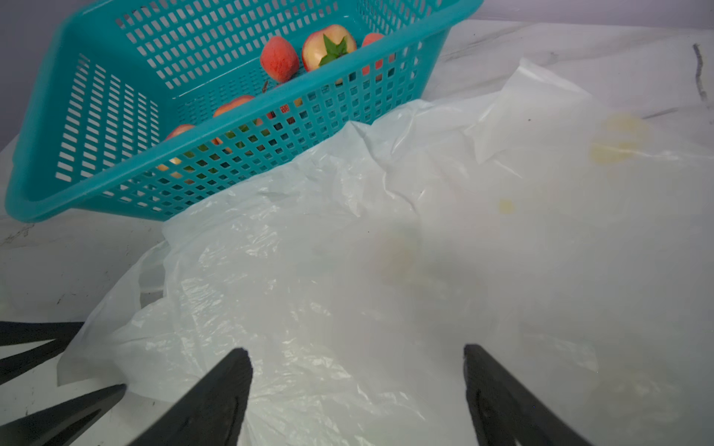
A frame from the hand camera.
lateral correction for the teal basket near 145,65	left
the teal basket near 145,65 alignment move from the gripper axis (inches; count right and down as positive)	(-10, -4)
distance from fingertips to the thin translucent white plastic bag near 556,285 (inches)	7
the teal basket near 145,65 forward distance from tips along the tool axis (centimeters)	29
